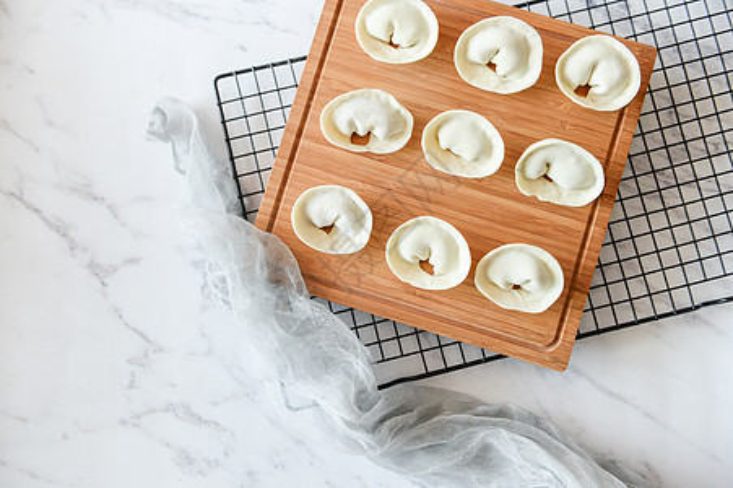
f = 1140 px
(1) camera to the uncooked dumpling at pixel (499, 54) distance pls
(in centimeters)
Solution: I'd estimate 81.2cm.
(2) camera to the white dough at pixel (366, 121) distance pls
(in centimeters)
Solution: I'd estimate 80.8cm.
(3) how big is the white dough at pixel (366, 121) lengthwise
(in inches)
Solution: 2.6in, roughly.
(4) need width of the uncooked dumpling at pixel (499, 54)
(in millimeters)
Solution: About 63mm.
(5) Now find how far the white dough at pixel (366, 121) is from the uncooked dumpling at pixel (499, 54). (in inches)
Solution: Roughly 4.2in in a straight line.
